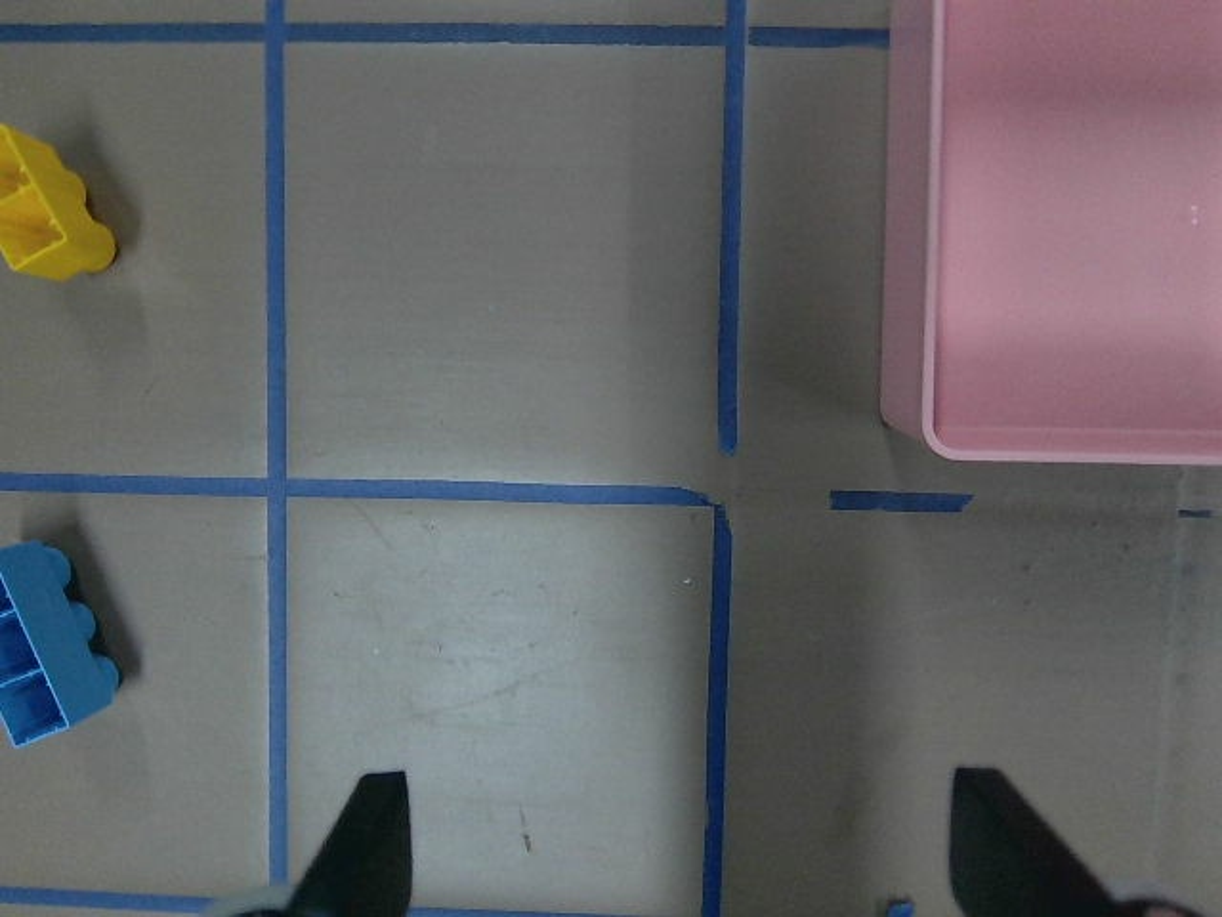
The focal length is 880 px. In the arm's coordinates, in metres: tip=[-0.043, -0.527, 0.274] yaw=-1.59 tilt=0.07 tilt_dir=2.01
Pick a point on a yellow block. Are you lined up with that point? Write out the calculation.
Yellow block: pixel (52, 239)
Spot straight below the gripper: (675, 499)
Error right in the image ~ -0.306 m
Error up in the image ~ 0.132 m
Image right, in the arm's axes = (cos(yaw), sin(yaw)) = (cos(-1.59), sin(-1.59)) = (-0.019, -1.000)
Image up, in the arm's axes = (-sin(yaw), cos(yaw)) = (1.000, -0.019)
Move = error right * image right + error up * image up = -0.306 * (-0.019, -1.000) + 0.132 * (1.000, -0.019) = (0.138, 0.303) m
New position = tip + move = (-0.043, -0.527) + (0.138, 0.303) = (0.095, -0.224) m
Length of the move = sqrt(0.138**2 + 0.303**2) = 0.333 m
Lined up (within 0.02 m)? 0.333 >= 0.02, so no
